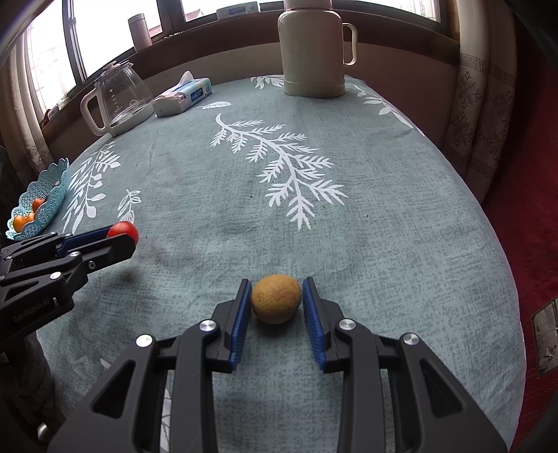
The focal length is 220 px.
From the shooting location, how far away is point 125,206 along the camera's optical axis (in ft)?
0.671

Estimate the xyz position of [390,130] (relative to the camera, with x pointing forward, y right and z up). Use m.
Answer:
(0.228, 0.147, 0.129)

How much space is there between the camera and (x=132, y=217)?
18.9 cm

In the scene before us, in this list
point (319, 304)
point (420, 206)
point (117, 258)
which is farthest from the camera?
point (420, 206)

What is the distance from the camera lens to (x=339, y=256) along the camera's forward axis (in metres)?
0.133

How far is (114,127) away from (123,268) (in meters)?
0.498

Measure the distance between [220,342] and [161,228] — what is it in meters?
0.136

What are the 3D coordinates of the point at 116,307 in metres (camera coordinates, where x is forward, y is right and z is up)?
(0.120, -0.121, -0.058)

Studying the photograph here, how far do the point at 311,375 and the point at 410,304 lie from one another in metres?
0.067

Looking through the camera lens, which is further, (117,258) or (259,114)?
(259,114)

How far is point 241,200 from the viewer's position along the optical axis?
0.177m

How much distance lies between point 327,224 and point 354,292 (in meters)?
0.055

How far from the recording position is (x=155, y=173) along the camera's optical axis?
0.774 ft

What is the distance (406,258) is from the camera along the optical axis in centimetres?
12.1

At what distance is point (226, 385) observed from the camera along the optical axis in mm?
89

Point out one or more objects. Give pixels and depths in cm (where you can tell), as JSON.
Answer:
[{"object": "cream thermos", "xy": [312, 52], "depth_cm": 27.3}, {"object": "glass kettle", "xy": [119, 99]}, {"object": "yellow-brown fruit", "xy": [276, 298], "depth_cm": 10.3}, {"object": "teal lattice basket", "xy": [52, 188]}, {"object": "tissue pack", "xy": [185, 94], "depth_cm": 36.8}]

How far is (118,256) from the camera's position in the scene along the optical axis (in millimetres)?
119

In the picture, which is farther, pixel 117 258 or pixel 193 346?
pixel 117 258
